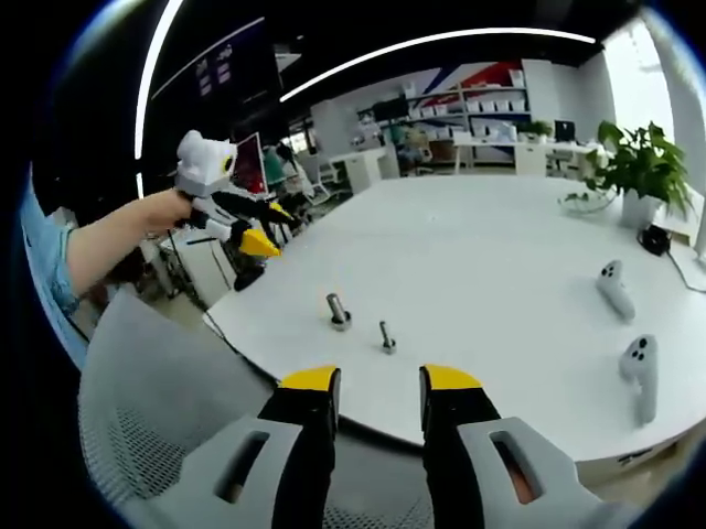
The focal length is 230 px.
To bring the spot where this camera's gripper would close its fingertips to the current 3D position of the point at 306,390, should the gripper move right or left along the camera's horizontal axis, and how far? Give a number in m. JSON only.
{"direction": "left", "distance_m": 0.037}

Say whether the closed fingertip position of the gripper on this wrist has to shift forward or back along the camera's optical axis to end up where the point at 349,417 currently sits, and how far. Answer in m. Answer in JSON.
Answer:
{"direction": "forward", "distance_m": 0.121}

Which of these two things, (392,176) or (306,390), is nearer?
(306,390)

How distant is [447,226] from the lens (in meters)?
0.624

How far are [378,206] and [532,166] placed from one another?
2.453m

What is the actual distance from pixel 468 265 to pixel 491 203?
38.5 cm

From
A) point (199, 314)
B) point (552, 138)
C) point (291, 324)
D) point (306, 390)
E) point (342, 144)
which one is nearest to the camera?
point (306, 390)

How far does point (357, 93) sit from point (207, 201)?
6153 millimetres

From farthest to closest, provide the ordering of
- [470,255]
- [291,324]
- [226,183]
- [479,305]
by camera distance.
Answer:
[470,255], [291,324], [479,305], [226,183]

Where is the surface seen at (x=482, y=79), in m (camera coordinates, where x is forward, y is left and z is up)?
(3.411, -2.426, 4.021)

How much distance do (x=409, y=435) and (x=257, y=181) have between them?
2.805ft

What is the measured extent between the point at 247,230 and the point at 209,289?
6.666ft

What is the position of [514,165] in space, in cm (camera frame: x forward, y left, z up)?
(412.6, -319.4, 220.8)

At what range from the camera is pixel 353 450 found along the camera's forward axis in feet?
0.690

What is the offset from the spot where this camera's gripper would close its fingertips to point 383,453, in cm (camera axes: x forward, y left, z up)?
(7.3, -0.3, -15.8)

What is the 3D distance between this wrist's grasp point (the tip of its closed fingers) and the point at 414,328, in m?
0.237

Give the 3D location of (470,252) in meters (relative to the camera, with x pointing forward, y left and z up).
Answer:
(0.490, -0.224, 0.028)

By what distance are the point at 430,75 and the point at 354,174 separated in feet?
10.916

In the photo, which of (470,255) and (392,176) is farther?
(392,176)

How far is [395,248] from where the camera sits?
585mm

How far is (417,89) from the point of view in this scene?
13.983ft

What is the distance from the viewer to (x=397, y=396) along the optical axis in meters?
0.261

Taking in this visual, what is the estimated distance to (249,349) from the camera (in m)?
0.390

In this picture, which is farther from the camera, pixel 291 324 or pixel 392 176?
pixel 392 176

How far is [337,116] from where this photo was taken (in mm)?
4999

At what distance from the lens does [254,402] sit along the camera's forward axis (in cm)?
28.6

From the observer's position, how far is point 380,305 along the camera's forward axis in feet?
1.375
